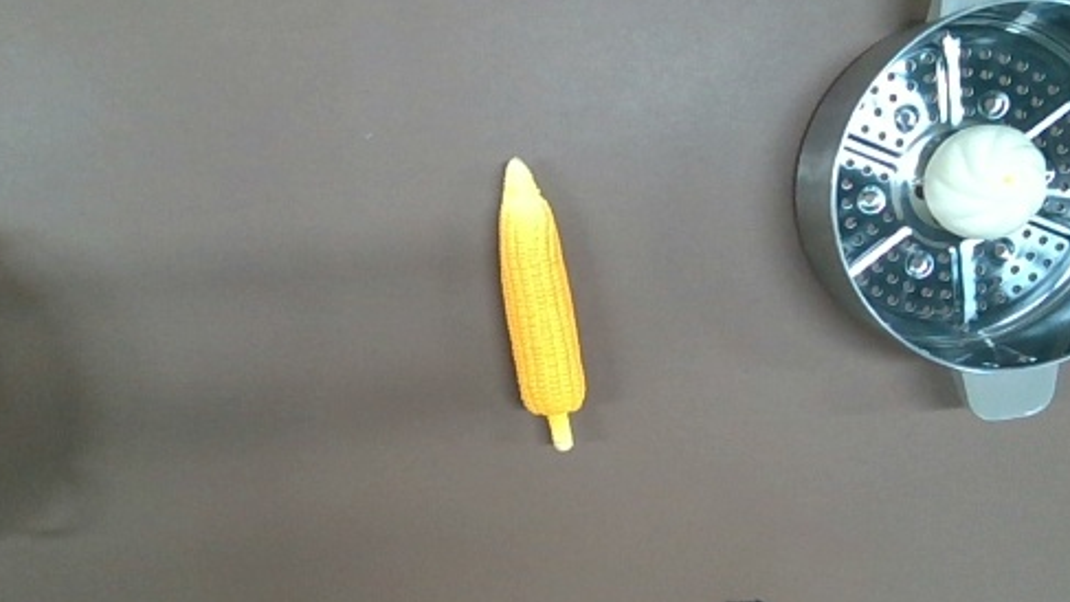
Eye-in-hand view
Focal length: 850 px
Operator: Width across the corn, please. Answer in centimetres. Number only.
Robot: 4.4
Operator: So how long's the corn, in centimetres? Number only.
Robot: 21.3
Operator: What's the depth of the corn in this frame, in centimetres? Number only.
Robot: 58.0
